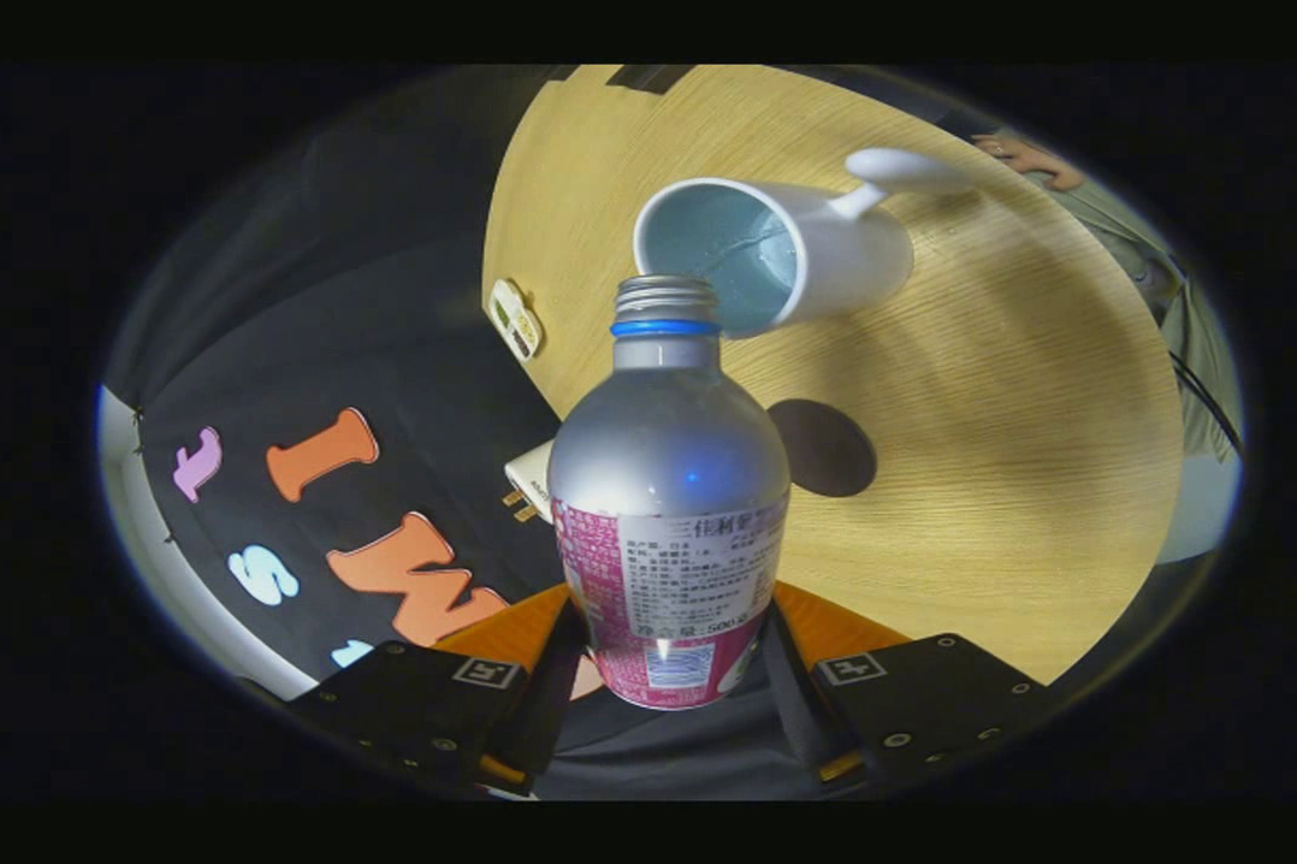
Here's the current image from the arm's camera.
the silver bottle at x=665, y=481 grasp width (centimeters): 6.0
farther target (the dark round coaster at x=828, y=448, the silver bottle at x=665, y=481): dark round coaster
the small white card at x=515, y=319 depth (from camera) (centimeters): 46.3
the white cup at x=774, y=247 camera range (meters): 0.150
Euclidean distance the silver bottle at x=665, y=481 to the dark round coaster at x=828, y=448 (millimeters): 189
